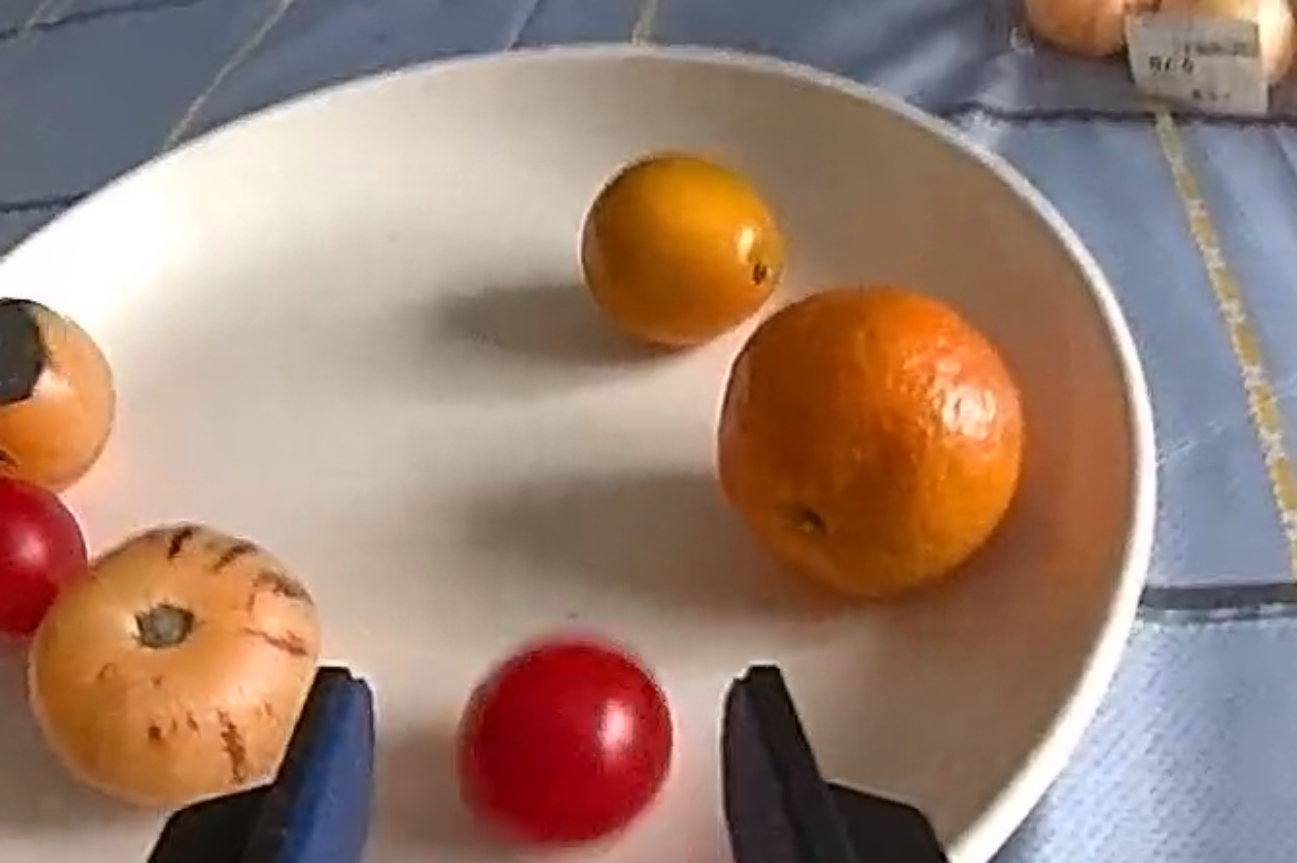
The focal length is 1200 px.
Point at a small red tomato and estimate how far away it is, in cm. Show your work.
Pixel: (566, 729)
Edge pixels: (457, 739), (671, 739)
Span in the image = 671 − 457 = 214 px
True span ≈ 3.0 cm
Distance from the camera = focal length × true span ÷ span in the image = 1200 × 3.0 ÷ 214 = 16.8 cm
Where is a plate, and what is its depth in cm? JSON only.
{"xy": [362, 362], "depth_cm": 26.6}
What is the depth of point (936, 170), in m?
0.234
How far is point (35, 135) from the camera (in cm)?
42.3
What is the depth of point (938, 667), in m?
0.170
